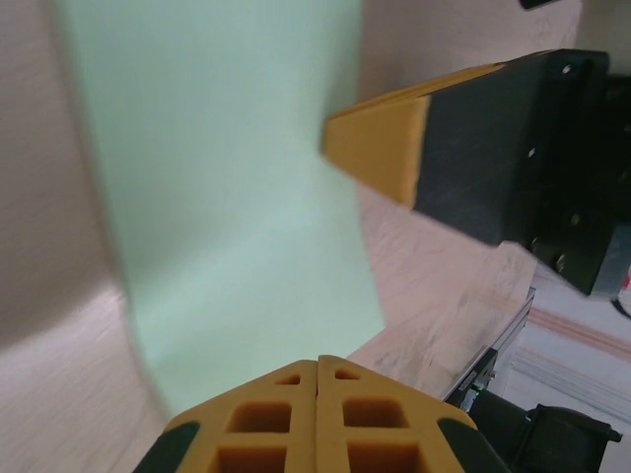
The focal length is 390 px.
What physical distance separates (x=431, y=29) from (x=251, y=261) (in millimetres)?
134

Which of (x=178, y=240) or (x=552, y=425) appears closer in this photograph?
(x=178, y=240)

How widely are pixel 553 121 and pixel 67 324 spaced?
0.492 feet

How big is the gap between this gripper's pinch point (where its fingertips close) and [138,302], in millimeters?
52

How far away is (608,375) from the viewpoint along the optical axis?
24.06 inches

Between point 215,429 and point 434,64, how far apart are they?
184mm

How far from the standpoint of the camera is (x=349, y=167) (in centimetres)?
13.6

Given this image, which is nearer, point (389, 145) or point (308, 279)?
point (389, 145)

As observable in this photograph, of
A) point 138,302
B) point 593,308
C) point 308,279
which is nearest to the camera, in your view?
point 138,302

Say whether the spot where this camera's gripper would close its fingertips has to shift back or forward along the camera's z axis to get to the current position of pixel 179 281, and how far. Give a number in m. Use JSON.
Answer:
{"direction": "forward", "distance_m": 0.020}

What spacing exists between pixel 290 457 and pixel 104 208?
70mm

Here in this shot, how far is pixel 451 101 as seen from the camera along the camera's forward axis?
0.370 feet

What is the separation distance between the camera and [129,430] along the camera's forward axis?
0.116 metres

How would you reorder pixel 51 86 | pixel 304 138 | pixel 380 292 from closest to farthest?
pixel 51 86 < pixel 304 138 < pixel 380 292

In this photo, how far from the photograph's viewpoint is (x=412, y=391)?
72mm

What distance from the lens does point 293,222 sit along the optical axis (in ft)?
0.470

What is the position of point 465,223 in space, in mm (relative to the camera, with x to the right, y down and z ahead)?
(51, -4, 127)

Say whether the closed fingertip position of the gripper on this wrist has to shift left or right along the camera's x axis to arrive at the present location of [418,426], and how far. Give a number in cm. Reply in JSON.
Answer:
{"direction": "right", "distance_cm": 1.6}

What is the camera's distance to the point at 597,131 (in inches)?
4.57

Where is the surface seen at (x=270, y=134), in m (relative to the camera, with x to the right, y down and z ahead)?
(-0.013, -0.032, 0.123)

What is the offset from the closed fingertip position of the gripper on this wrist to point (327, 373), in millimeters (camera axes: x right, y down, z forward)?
(3, -5, -13)

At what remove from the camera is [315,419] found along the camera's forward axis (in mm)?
64

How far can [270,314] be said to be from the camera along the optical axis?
5.89 inches

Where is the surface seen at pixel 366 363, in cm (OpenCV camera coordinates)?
(3.3, 7.7, 23.0)

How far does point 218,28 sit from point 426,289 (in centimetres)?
21.8

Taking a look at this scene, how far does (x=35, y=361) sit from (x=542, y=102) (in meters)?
0.155

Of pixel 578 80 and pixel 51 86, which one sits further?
pixel 578 80
